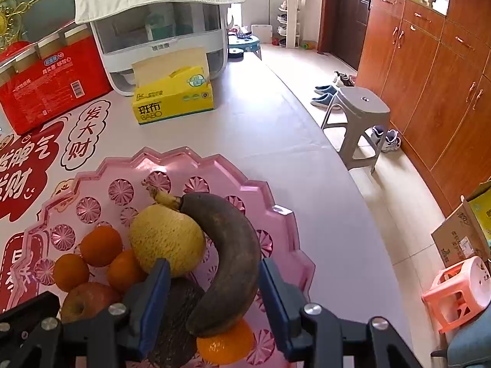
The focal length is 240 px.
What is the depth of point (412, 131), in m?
1.14
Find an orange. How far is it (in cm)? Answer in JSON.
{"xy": [225, 341], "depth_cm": 13.6}
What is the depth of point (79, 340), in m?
0.06
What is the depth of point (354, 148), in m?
1.08
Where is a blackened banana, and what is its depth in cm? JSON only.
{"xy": [228, 264], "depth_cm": 15.9}
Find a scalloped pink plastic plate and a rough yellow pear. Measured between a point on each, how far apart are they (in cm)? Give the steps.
Scalloped pink plastic plate: pixel (275, 233), depth ≈ 18.8 cm
Rough yellow pear: pixel (168, 241), depth ≈ 16.9 cm
Gap across the image ≈ 8.3 cm
Depth gap = 18.8 − 16.9 = 1.9 cm
Total distance = √(gap across the image² + depth gap²) = √(8.3² + 1.9²) = 8.5 cm
